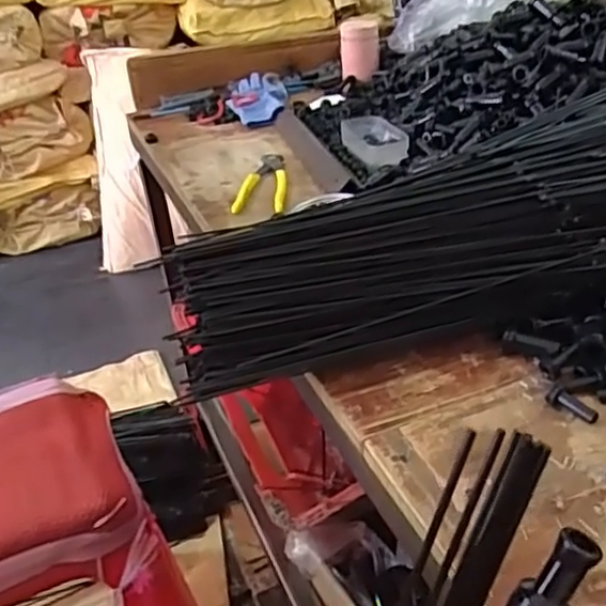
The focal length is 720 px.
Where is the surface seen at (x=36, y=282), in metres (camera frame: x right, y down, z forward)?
(-0.774, -0.060, 2.173)

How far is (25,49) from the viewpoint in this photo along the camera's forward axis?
2090 mm

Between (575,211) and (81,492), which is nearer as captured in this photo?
(575,211)

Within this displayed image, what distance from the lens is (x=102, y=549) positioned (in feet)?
2.82

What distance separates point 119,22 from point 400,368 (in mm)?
1978

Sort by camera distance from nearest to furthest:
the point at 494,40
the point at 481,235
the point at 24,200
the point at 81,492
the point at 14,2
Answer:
the point at 481,235 → the point at 81,492 → the point at 494,40 → the point at 14,2 → the point at 24,200

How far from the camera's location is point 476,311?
22.07 inches

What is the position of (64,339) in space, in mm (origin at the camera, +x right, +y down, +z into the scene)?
(-648, 98, 2029)

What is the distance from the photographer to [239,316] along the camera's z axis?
1.837 ft

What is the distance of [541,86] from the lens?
2.853 ft

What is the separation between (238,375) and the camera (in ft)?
1.80

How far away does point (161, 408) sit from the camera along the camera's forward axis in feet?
5.49

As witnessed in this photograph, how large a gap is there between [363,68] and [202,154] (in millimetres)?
350

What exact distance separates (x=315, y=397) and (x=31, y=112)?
1.93m

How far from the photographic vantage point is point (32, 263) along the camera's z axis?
2257mm

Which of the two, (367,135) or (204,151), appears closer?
(367,135)

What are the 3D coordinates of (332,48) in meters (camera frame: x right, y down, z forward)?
(0.053, -0.440, 1.239)

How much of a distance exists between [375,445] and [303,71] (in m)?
0.90

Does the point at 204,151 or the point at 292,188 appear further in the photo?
the point at 204,151

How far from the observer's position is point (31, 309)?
6.928ft

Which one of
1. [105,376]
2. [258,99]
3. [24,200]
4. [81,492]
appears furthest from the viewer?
[24,200]

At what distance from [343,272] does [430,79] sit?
0.54 m

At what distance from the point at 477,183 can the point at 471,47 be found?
1.562 ft
